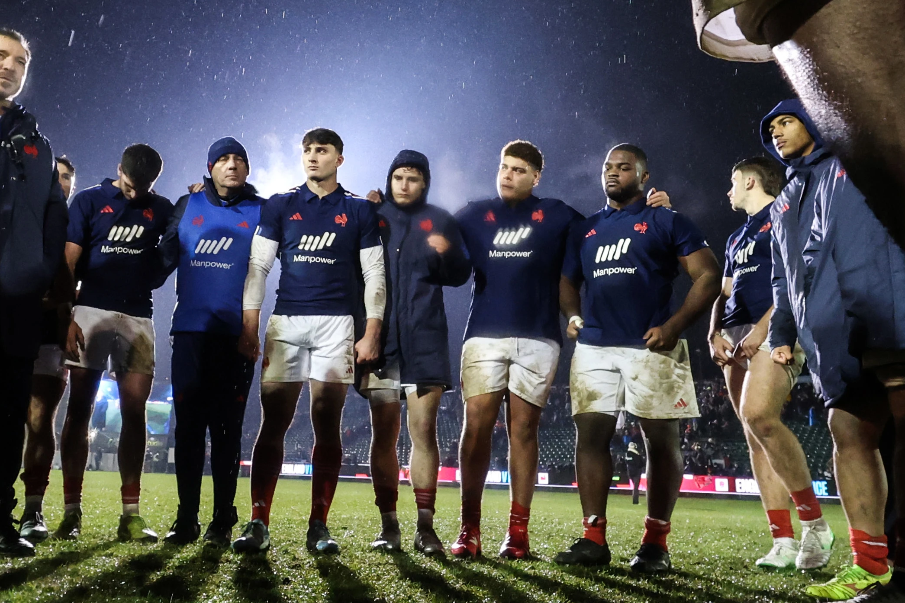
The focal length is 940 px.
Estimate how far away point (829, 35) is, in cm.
127.7
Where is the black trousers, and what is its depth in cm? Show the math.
Position in the image: (208, 415)
Opposite edges: (208, 331), (214, 511)
Apparent size = √((214 − 208)² + (511 − 331)²) = 180 px
True size ≈ 89.1 cm
Depth = focal length × true size / apparent size = 940 × 89.1 / 180 = 465.3 cm
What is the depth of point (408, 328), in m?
5.108
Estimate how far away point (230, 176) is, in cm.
514.6
